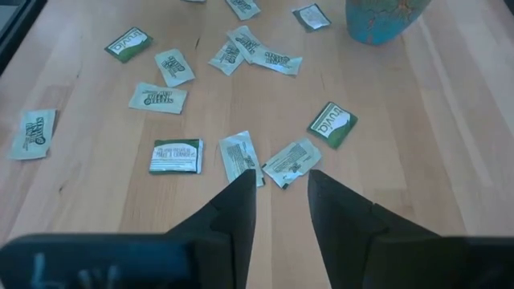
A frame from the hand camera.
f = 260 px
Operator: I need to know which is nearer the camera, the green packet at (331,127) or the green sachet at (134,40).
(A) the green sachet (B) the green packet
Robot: (B) the green packet
